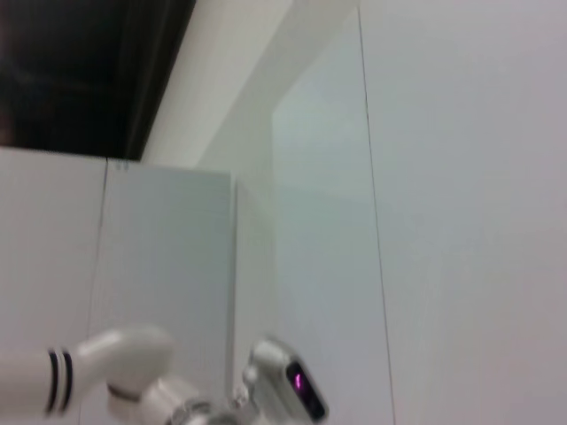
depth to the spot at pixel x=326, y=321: 88.3 cm.
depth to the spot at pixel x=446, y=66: 65.2 cm.
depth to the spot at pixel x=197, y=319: 133.7 cm.
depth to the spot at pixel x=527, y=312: 51.3 cm.
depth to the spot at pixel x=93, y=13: 319.1 cm.
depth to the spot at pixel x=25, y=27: 330.1 cm.
